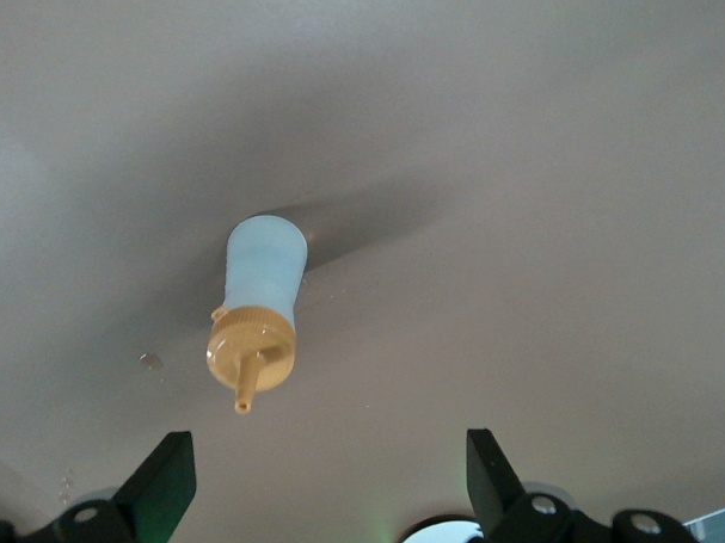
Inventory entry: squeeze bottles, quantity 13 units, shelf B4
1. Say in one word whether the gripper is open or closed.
Open
2. What's the camera depth reading for point [370, 88] in inches? Number only.
14.2
3. Which is farther out, point [576, 56] or point [512, 474]?
point [576, 56]
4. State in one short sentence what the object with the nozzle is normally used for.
It is normally used for holding a liquid and squeezing it out through the nozzle.
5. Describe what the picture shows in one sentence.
A small pale blue bottle with a yellowish-orange nozzle cap is on a plain greyish surface with a few drops of liquid nearby, and black gripper fingers are visible at the bottom edge.
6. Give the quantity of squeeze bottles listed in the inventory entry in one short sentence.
The listed quantity is 13 units.
7. From where this photo was taken, how far away is the spot at [259, 309] in inches? Number only.
11.2
8. How distant is point [628, 531] from point [458, 125] in inches? Number only.
13.2
